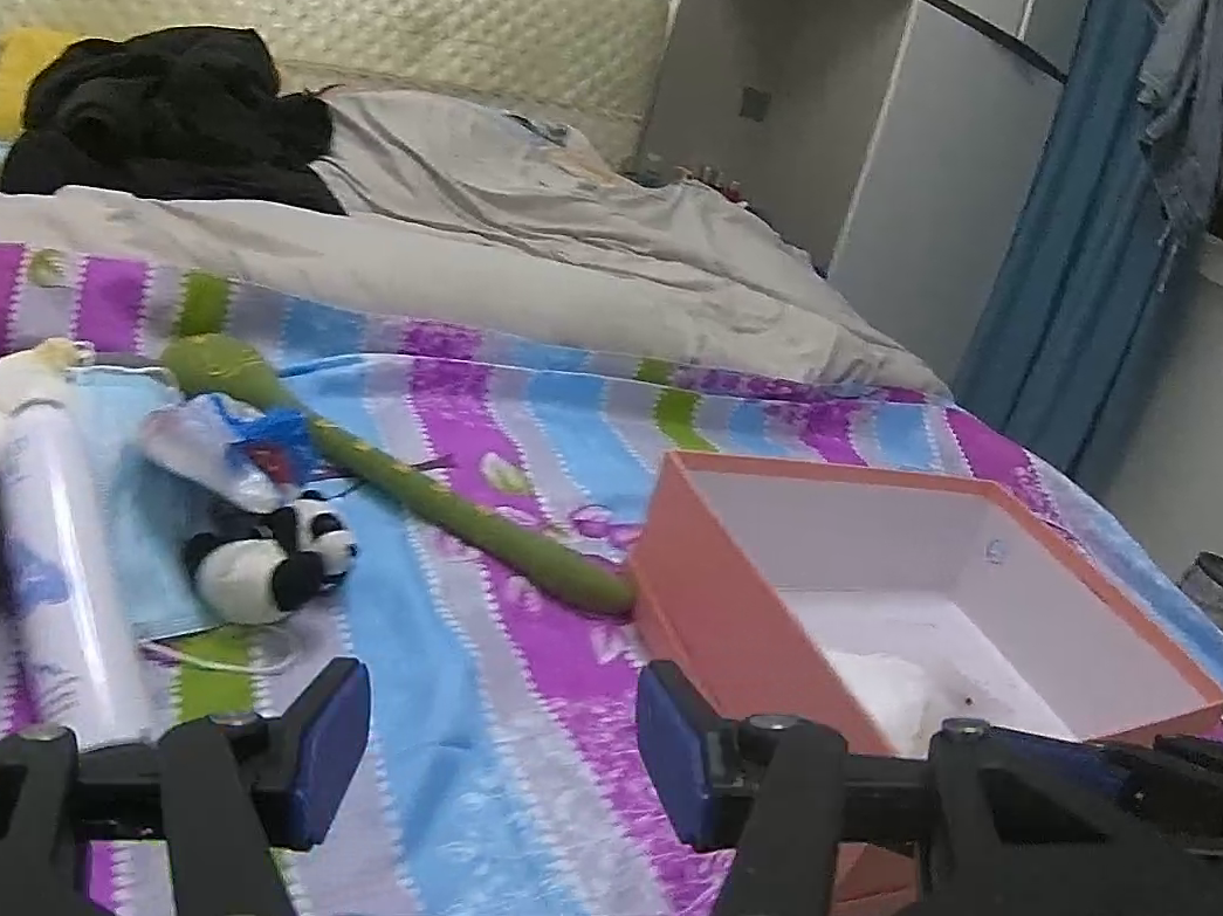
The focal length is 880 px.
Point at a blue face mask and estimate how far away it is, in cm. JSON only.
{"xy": [152, 509], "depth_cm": 53.3}
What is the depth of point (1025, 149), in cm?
219.4
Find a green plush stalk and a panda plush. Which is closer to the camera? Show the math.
Green plush stalk: pixel (211, 362), depth ≈ 73.5 cm
Panda plush: pixel (256, 567), depth ≈ 51.0 cm
Comparison: 51.0 < 73.5
Closer to the camera: panda plush
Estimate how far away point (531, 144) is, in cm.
141.3
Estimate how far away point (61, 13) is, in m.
1.64
